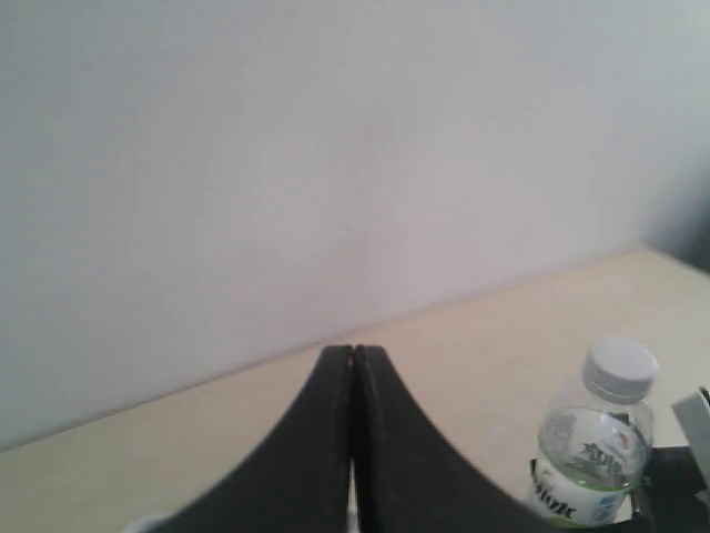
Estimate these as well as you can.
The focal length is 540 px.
Relative to my fingers, the bottle located at (x=588, y=472) is on my right.
Measured from the camera, the bottle located at (x=588, y=472) is 363mm away.
To bring the jaws onto the bottle located at (x=588, y=472) vertically in the wrist view, the gripper should travel 197mm down.
